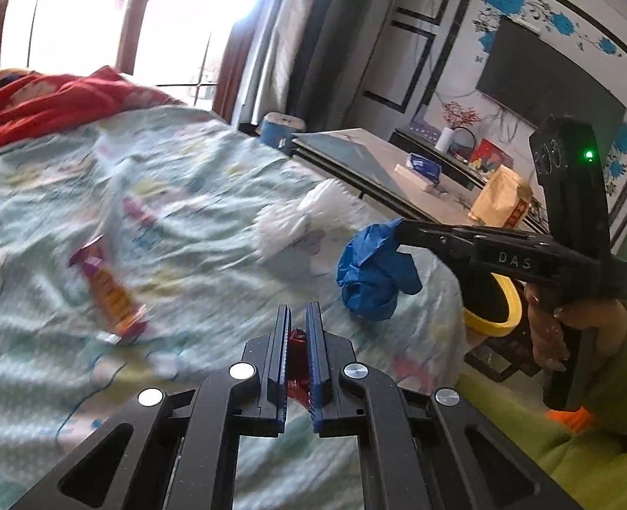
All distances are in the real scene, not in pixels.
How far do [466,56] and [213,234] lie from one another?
2.563 meters

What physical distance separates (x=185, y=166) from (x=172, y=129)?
0.444ft

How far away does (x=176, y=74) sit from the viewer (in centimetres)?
146.5

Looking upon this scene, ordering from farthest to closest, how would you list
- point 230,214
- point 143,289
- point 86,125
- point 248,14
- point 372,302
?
point 248,14
point 86,125
point 230,214
point 372,302
point 143,289

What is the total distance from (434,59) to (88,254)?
2660 mm

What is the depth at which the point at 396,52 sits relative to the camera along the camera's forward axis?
2.031 metres

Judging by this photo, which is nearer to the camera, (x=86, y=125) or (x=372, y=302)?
(x=372, y=302)

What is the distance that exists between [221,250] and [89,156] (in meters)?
0.215

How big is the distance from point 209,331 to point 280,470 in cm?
9.9

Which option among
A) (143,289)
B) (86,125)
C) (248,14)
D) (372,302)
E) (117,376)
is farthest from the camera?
(248,14)

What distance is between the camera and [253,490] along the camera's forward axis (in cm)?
11.2

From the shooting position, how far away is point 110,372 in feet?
0.402

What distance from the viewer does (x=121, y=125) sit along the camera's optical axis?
348 mm

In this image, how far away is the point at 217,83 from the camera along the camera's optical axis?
1.742m

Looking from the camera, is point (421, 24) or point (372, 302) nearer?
point (372, 302)

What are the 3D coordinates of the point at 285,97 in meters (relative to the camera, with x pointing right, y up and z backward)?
(-0.183, 1.117, -1.869)

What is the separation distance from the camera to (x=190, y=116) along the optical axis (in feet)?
1.448

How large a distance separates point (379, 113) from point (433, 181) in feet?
5.117

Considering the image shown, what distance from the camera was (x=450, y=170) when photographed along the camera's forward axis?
188.0cm

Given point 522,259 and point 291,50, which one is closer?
point 522,259

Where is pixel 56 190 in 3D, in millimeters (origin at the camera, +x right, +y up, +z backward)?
(-262, 64, -208)

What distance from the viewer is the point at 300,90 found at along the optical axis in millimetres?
1991

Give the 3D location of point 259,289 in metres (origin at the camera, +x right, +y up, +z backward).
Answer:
(-0.041, -0.026, -0.220)
